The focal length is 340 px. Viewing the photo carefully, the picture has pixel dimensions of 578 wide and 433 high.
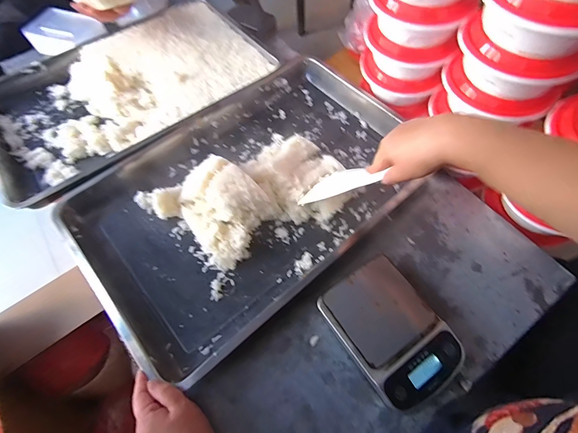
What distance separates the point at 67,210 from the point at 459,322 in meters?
0.66

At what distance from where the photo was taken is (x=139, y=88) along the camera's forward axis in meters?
0.77

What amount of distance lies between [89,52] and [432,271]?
87.2cm

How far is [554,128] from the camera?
0.45 m

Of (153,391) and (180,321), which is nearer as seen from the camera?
(153,391)

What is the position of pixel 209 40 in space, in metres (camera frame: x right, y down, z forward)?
(-0.185, -0.415, 0.799)

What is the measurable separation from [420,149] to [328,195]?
18.3 cm

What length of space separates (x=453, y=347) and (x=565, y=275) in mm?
229

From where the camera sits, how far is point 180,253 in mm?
580

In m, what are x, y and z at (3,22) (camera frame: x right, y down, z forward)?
(-0.742, -0.506, 0.910)

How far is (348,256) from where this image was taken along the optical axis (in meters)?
0.55

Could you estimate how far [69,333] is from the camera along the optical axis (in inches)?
32.12

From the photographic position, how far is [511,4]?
14.95 inches

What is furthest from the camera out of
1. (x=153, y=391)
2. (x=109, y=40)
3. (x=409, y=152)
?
(x=109, y=40)

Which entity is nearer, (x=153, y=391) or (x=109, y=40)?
(x=153, y=391)

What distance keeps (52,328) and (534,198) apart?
95.1 cm

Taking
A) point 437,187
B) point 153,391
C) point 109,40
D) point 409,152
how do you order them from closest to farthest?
point 409,152 → point 153,391 → point 437,187 → point 109,40

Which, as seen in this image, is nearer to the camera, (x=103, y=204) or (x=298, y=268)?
(x=298, y=268)

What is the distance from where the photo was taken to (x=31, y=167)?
2.239 ft

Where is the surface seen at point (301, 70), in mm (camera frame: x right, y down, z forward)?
(28, -326, 748)

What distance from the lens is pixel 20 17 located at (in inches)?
36.25

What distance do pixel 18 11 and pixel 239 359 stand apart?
1.08 meters

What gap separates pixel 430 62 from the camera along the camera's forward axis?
56.1 centimetres
